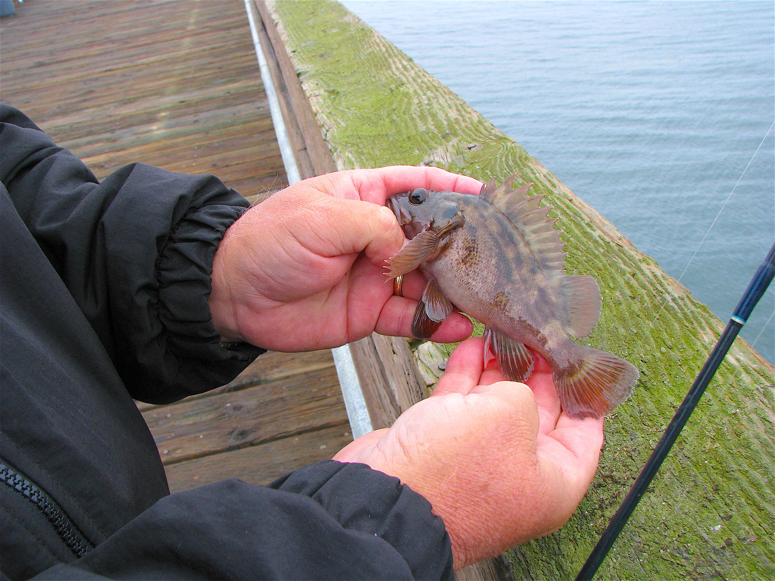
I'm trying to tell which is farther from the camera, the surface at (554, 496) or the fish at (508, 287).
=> the fish at (508, 287)
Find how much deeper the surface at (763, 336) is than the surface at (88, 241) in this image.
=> approx. 0.125 m
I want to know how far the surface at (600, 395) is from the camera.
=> approx. 0.259 m
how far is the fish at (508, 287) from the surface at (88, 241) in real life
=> approx. 0.213 m
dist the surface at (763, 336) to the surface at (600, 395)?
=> approx. 0.236 m
